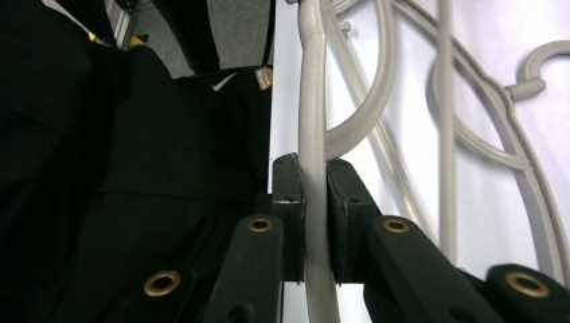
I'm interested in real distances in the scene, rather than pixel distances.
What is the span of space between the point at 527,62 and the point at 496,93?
0.039 metres

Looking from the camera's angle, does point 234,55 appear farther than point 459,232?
Yes

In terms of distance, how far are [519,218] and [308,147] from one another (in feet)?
0.616

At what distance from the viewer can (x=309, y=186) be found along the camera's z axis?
0.315ft

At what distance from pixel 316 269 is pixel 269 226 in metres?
0.028

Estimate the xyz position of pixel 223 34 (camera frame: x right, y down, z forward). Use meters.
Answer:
(-0.276, -0.575, 1.322)

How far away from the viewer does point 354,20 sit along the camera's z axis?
0.951ft

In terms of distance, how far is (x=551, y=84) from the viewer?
9.07 inches

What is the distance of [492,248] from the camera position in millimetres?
199

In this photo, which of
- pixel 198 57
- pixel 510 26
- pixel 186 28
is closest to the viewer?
pixel 510 26

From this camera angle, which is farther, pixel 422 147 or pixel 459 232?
pixel 422 147

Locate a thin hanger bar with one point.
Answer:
(309, 101)

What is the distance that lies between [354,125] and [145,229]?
0.229 meters

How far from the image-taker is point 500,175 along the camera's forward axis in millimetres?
214

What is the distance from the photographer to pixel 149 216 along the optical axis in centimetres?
27.9

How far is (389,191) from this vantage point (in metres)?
0.225

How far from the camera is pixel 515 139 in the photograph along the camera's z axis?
0.215 metres

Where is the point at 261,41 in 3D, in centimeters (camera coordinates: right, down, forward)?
(-10.1, -52.2, 127.0)
